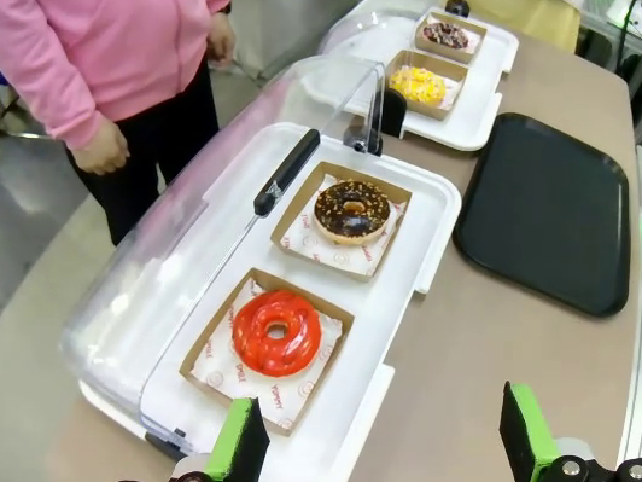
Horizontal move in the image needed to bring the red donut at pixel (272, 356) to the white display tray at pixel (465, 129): right.
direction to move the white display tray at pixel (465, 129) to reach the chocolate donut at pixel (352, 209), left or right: left
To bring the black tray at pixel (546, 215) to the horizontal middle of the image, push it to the left.
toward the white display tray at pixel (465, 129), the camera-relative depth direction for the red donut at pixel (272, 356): farther
